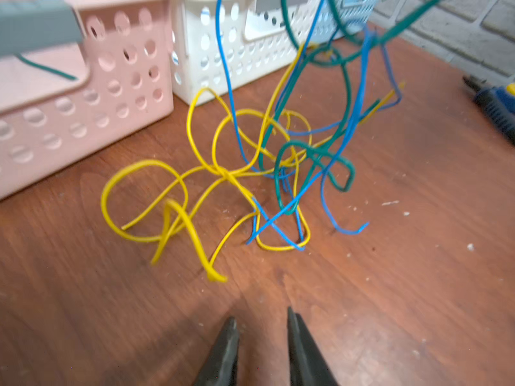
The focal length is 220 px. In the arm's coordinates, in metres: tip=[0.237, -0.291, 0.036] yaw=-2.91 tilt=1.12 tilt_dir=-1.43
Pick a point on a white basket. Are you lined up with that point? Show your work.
White basket: at (18, 143)
Going straight down, the gripper lands at: (257, 329)
Gap right in the image ≈ -0.132 m
Gap up in the image ≈ 0.072 m
Image right, in the arm's axes = (cos(yaw), sin(yaw)) = (cos(-2.91), sin(-2.91)) = (-0.973, -0.230)
Image up, in the arm's axes = (-sin(yaw), cos(yaw)) = (0.230, -0.973)
Move = gap right × image right + gap up × image up = -0.132 × (-0.973, -0.230) + 0.072 × (0.230, -0.973) = (0.145, -0.040) m
Target = tip + move = (0.237, -0.291) + (0.145, -0.040) = (0.382, -0.331) m
Length of the move = √(0.145² + (-0.040)²) = 0.150 m
Lined up (within 0.02 m)? 0.150 ≥ 0.02, so no
